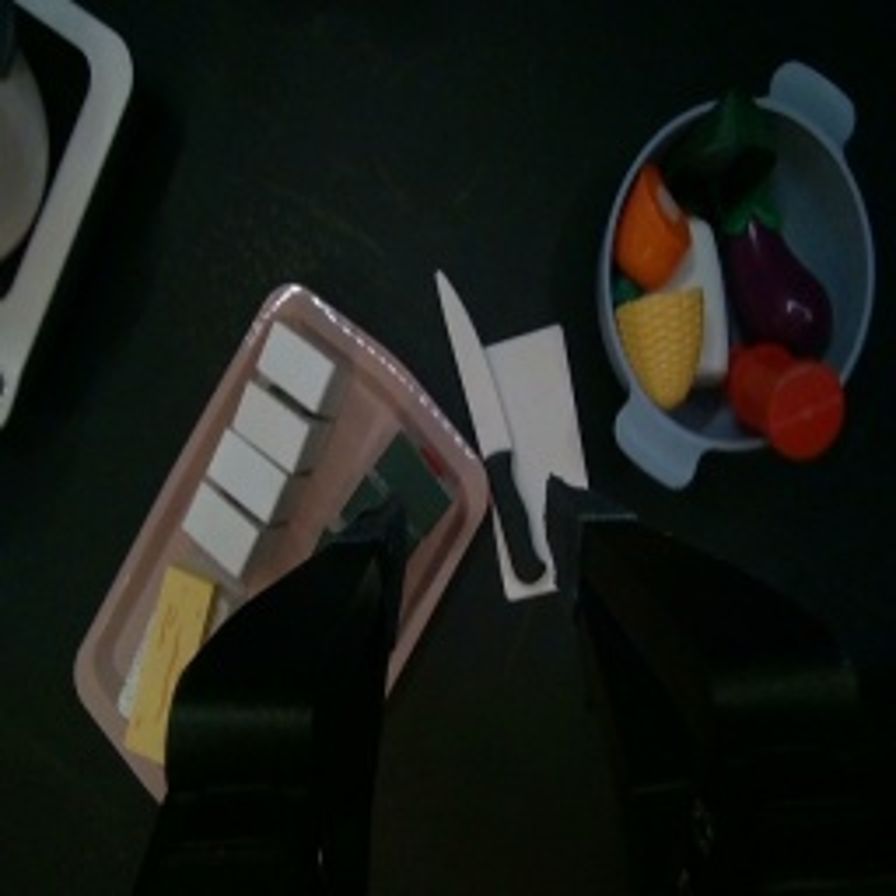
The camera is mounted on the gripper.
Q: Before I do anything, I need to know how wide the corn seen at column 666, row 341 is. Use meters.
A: 0.030 meters
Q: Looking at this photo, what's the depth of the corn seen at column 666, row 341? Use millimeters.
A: 234 millimeters
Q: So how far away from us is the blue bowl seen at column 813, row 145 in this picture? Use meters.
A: 0.244 meters
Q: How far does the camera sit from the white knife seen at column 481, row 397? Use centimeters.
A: 29.6 centimeters
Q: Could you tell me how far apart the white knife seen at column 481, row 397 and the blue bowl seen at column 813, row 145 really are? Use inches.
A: 6.9 inches
